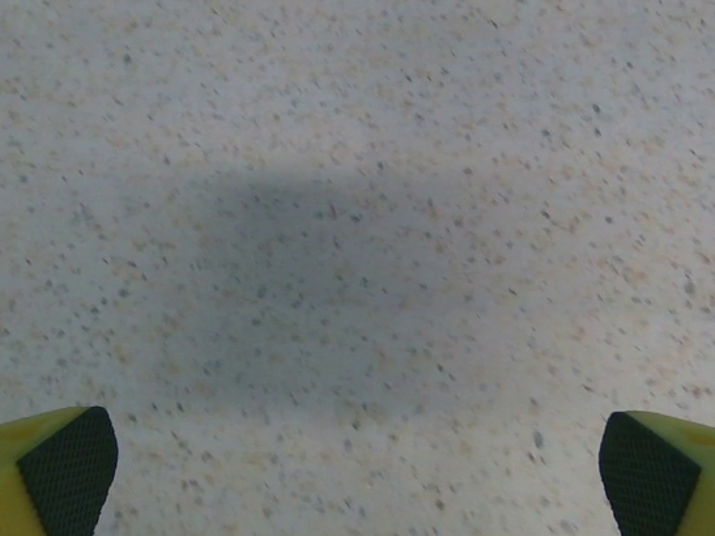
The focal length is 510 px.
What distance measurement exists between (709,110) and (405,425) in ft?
0.623

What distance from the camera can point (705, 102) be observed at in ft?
0.732

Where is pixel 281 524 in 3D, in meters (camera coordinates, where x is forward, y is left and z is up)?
(0.174, 0.026, -0.087)

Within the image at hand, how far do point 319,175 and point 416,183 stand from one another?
0.040 metres

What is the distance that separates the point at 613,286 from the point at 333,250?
4.33 inches

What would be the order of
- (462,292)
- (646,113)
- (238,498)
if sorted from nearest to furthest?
(238,498) → (462,292) → (646,113)

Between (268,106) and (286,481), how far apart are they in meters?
0.152

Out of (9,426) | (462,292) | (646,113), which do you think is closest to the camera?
(9,426)

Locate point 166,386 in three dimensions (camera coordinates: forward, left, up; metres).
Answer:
(0.186, 0.070, -0.043)

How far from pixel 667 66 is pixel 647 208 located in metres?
0.074

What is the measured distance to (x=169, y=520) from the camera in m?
0.174

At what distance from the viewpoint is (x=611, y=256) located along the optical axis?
0.202 meters

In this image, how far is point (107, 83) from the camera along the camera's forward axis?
0.224 metres

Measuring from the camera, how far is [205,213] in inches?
8.12

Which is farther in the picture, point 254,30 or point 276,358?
point 254,30

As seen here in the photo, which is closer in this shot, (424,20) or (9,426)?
(9,426)

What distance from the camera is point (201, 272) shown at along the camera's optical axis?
0.199 metres

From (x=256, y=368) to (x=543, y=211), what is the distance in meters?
0.129

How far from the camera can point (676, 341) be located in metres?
0.193

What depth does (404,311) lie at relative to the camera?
19.5 centimetres

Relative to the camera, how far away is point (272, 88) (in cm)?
22.4

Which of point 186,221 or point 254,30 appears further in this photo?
point 254,30

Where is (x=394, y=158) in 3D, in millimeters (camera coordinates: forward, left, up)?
(214, -15, 46)
